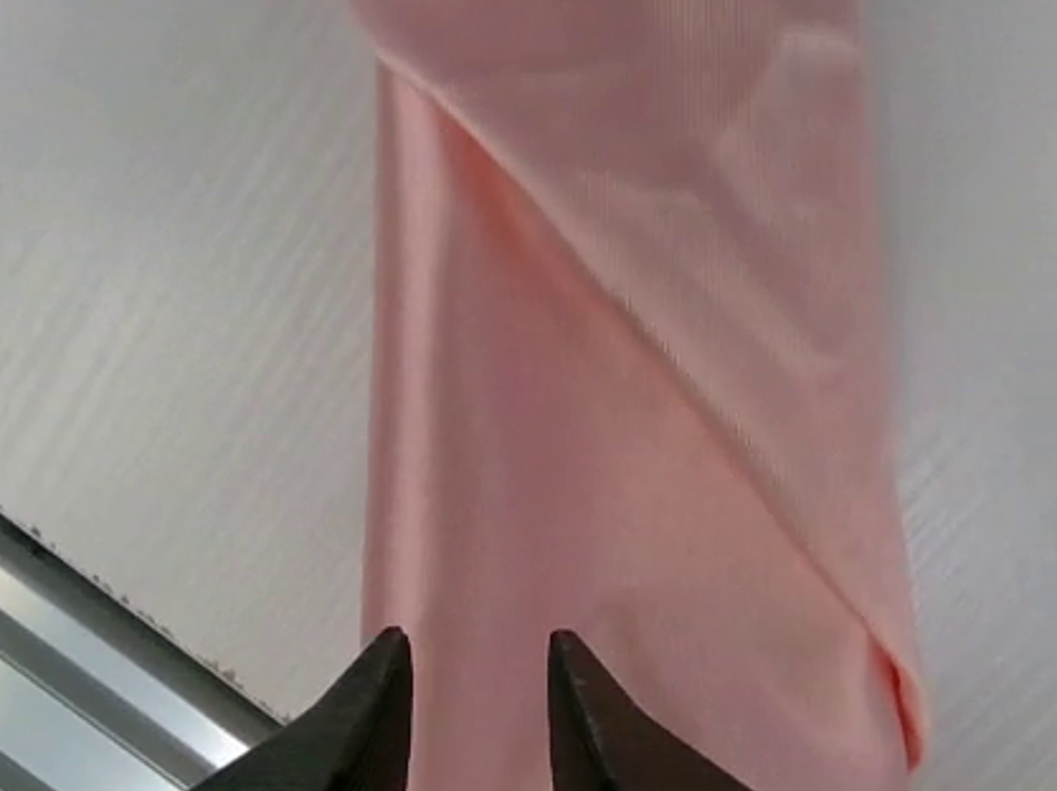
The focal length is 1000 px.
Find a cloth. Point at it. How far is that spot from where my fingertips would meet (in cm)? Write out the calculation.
Where the fingertips would meet: at (474, 653), depth ≈ 14.9 cm
Cloth: at (632, 394), depth ≈ 18.4 cm
Ahead = object depth − fingertip depth = 18.4 − 14.9 = 3.5 cm
Right of the fingertips ≈ 2.9 cm
Down from the fingertips ≈ -4.4 cm
Straight-line distance = √(ahead² + right² + down²) = √(3.5² + 2.9² + (-4.4)²) = 6.3 cm
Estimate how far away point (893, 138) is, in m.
0.175
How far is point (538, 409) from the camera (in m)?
0.184
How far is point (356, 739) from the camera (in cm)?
10.0
